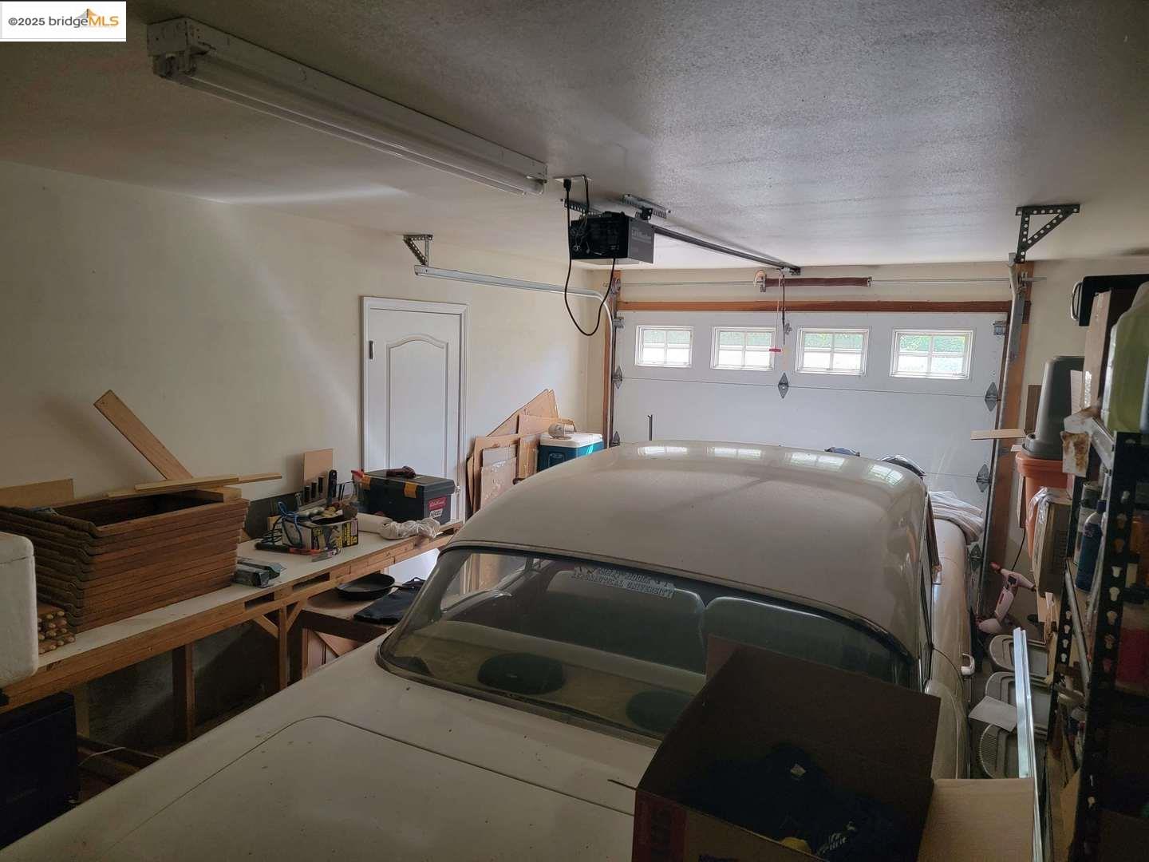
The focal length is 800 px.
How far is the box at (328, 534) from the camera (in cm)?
371.9
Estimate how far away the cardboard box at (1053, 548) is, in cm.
286.2
